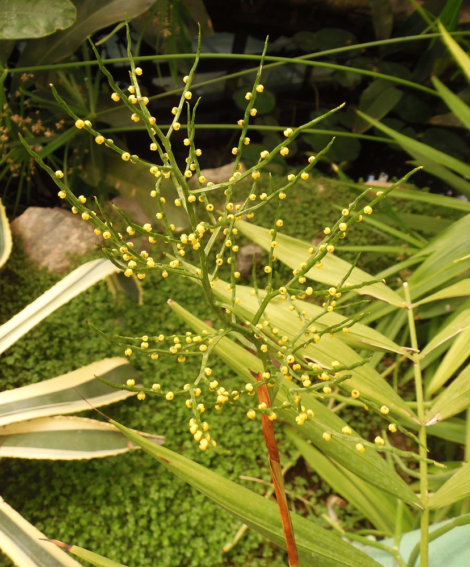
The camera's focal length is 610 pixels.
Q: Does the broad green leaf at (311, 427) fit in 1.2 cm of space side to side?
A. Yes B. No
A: B
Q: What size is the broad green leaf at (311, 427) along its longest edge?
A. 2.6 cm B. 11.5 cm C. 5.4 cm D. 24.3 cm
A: D
